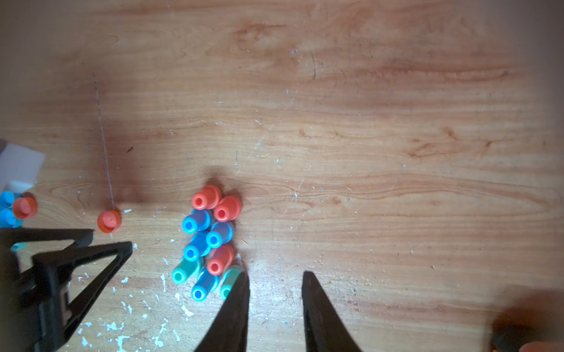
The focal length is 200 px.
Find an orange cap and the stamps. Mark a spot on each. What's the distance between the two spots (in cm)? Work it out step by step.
Orange cap: at (109, 220), depth ≈ 24.5 cm
Stamps: at (211, 240), depth ≈ 20.6 cm
Offset in the image plane ≈ 14.0 cm
Depth offset = 24.5 − 20.6 = 3.9 cm
Distance = √(offset in the image plane² + depth offset²) = √(14.0² + 3.9²) = 14.5 cm
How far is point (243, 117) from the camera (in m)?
0.236
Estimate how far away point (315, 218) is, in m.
0.232
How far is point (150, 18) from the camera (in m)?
0.242
